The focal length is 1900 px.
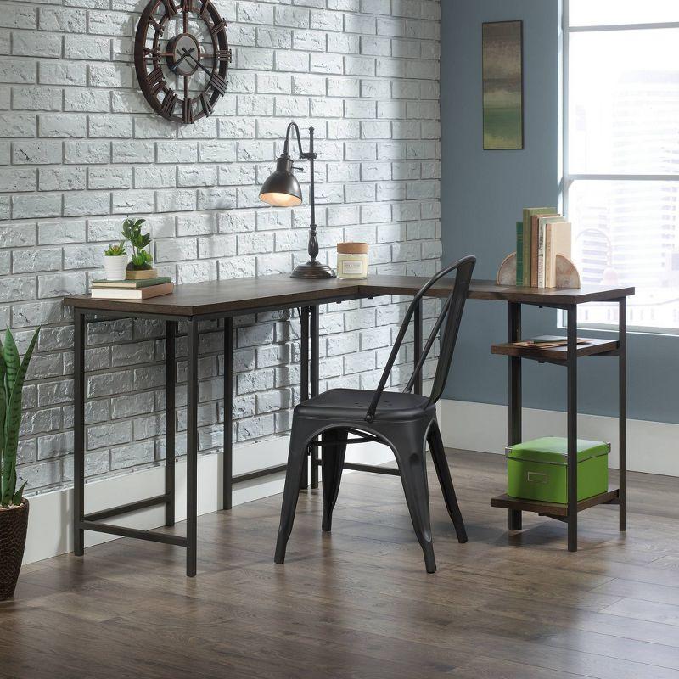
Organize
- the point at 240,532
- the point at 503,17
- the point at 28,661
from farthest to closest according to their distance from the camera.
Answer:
the point at 503,17 > the point at 240,532 > the point at 28,661

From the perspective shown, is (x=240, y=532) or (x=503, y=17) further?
(x=503, y=17)

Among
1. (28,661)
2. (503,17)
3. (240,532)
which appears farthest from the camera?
(503,17)

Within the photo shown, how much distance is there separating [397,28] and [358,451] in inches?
68.8

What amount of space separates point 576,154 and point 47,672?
4.14 meters

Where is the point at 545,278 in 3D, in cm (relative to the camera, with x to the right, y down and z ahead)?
(65, -19, 599)

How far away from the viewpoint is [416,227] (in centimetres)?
812

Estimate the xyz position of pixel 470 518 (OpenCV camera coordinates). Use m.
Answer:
(0.44, 0.60, 6.42)

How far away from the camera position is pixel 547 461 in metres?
5.92

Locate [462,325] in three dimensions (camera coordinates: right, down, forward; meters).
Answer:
(0.53, -0.06, 8.29)

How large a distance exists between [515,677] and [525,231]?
6.99 feet

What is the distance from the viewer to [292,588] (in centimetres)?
524

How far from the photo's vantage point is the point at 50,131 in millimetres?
5577

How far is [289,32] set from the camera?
694cm

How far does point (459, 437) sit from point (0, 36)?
3579 millimetres

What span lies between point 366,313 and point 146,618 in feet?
9.85

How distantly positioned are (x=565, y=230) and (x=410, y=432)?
3.55ft

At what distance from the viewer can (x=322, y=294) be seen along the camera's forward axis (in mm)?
6067

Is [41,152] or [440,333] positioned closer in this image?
[41,152]

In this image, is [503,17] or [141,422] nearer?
[141,422]

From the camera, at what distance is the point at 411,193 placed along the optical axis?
26.4 ft

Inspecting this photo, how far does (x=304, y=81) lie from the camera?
7074 millimetres

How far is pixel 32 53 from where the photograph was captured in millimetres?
5461
